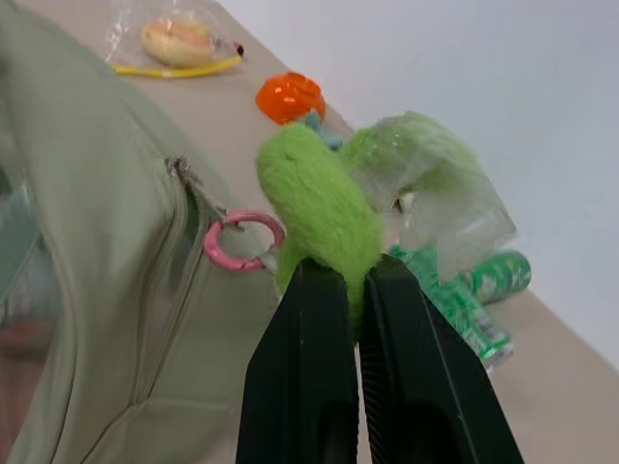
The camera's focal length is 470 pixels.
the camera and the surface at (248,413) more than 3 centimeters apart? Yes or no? Yes
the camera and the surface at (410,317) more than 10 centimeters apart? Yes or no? No
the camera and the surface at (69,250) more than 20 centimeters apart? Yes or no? No
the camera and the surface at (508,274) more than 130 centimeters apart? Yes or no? No
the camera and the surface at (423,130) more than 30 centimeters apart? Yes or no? No
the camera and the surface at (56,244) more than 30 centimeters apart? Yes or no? No
